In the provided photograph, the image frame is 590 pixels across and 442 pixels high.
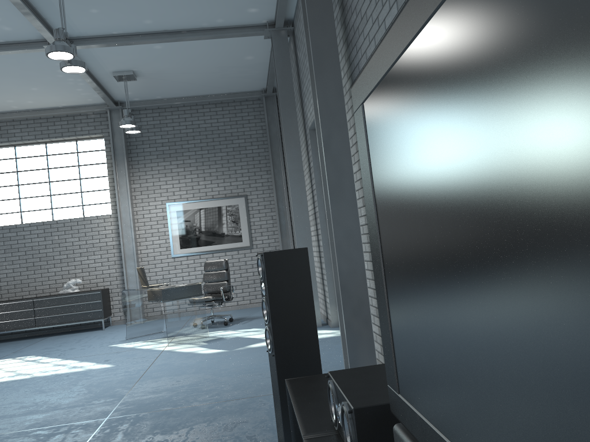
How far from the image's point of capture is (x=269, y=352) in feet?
8.78

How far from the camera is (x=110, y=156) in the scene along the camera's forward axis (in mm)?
9401

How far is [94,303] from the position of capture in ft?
28.6

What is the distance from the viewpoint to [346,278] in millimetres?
3712

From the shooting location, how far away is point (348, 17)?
3.81 meters

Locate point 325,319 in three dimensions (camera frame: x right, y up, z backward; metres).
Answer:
(0.40, -1.29, -6.70)

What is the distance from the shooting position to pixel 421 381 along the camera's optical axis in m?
0.91

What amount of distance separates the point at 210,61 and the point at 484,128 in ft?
25.5

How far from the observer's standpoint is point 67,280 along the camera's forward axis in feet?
30.2

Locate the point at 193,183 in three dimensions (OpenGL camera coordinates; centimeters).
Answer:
(-189, 70, -951)

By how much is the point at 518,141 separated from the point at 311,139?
596 cm

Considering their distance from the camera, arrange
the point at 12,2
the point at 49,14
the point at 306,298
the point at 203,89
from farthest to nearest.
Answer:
the point at 203,89, the point at 49,14, the point at 12,2, the point at 306,298

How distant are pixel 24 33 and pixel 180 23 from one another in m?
1.87

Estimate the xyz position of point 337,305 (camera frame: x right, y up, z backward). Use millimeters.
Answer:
(328, -650, -3906)

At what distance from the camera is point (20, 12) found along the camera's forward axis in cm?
570

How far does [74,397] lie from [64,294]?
480 centimetres

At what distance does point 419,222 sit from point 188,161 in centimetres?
905

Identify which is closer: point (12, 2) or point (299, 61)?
point (12, 2)

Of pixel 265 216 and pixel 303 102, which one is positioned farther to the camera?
pixel 265 216

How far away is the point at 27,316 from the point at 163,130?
3.99m

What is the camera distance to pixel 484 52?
559 millimetres

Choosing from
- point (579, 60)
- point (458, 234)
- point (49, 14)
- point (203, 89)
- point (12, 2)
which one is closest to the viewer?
point (579, 60)

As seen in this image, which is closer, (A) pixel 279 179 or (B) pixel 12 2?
(B) pixel 12 2
